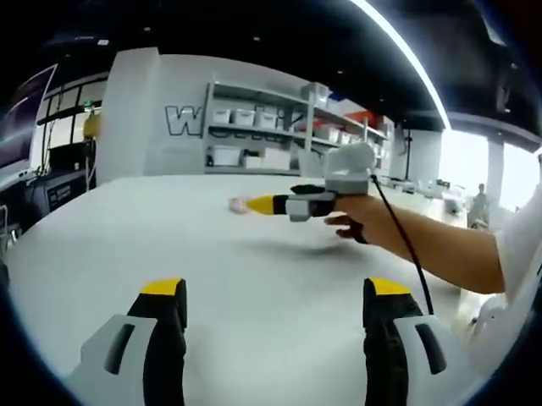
3D dist the spot at pixel (122, 168) to the spot at pixel (157, 181) = 1.9 meters
measured depth of the spot at pixel (227, 153) = 2.5 meters
measured depth of the spot at pixel (195, 127) = 2.4 meters
the spot at pixel (324, 259) distance from the spot at pixel (139, 172) = 2.7 meters
the spot at pixel (139, 172) distance to camera = 2.0 meters
closer to camera (the spot at pixel (257, 339) vs the spot at pixel (324, 259)) = the spot at pixel (257, 339)
